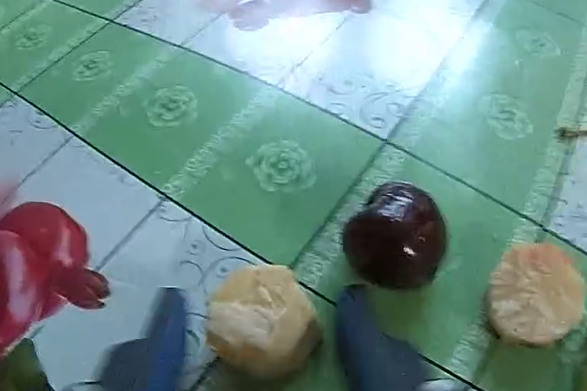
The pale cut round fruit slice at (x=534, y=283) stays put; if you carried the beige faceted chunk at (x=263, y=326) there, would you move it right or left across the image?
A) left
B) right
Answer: B
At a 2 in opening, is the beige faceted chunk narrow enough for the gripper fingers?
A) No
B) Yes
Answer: B
